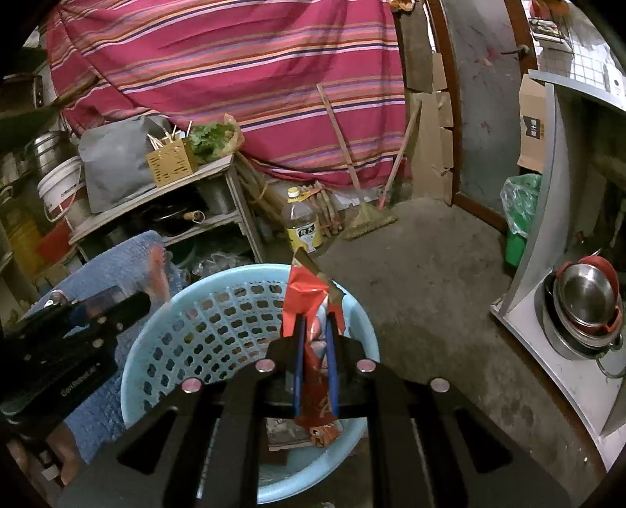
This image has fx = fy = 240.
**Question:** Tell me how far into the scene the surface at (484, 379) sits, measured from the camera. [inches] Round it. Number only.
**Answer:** 20

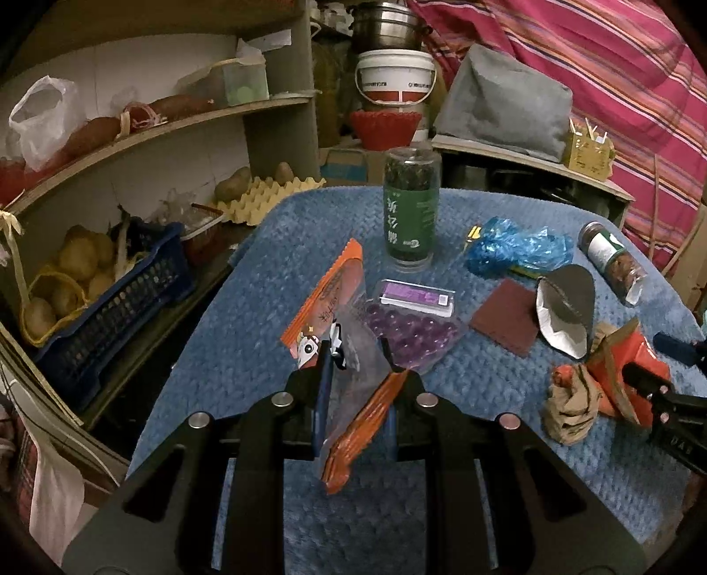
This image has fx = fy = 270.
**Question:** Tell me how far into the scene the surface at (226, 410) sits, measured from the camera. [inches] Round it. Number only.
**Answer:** 7

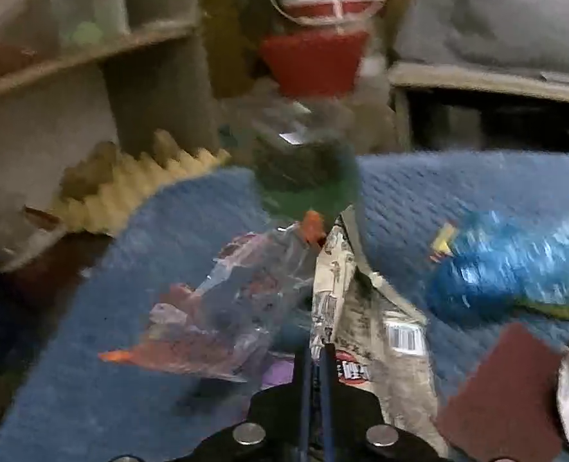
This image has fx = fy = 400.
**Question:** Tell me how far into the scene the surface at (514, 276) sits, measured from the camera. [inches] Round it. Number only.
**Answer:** 8

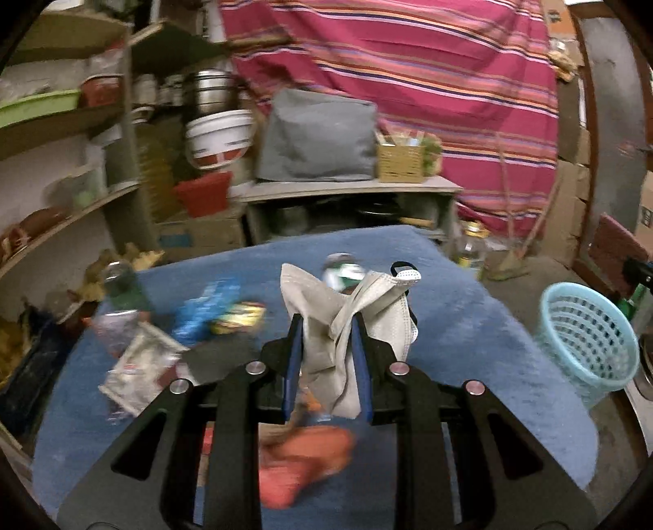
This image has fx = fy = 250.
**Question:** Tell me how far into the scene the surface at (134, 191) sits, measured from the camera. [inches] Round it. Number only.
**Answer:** 26

